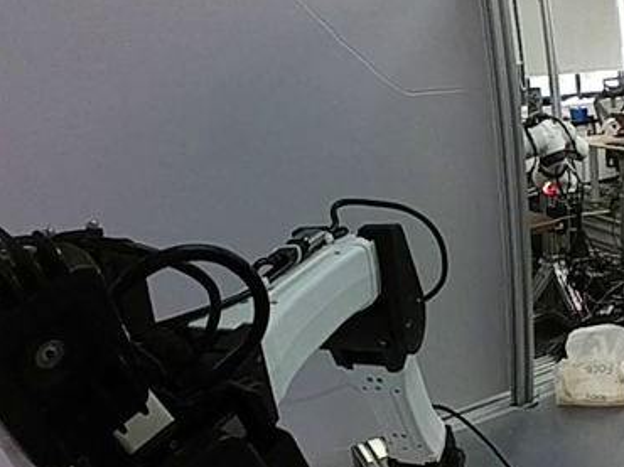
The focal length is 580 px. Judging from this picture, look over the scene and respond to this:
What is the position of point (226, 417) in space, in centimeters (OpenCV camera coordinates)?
(-2.8, 5.9, 17.8)

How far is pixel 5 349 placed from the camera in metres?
0.106

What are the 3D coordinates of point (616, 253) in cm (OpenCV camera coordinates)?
(180.3, 11.1, 308.5)

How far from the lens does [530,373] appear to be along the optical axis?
911 mm

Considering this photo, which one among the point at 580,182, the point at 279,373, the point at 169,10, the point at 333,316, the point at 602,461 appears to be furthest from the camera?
the point at 580,182

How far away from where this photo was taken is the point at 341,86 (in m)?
0.745

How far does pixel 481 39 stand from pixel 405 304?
489 millimetres

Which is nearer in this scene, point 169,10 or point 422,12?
point 169,10

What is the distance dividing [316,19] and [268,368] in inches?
21.26

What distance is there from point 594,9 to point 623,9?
395 millimetres

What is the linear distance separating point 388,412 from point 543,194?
2.206 m

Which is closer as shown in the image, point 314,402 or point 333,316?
point 333,316

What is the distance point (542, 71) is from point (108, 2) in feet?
10.861

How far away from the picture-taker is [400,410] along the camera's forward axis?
552 mm

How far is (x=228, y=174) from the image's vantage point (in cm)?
73.3

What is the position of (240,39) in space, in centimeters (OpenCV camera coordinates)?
(-9.3, -24.5, 70.0)

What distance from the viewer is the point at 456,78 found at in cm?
78.3

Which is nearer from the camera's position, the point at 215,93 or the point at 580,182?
the point at 215,93

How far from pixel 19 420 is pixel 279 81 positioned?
656 millimetres

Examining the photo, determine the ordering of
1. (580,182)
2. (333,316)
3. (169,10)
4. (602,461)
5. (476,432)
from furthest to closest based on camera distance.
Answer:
1. (580,182)
2. (476,432)
3. (602,461)
4. (169,10)
5. (333,316)

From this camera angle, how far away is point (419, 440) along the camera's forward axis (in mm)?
581

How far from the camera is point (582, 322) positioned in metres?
2.524

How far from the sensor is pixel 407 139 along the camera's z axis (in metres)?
0.784
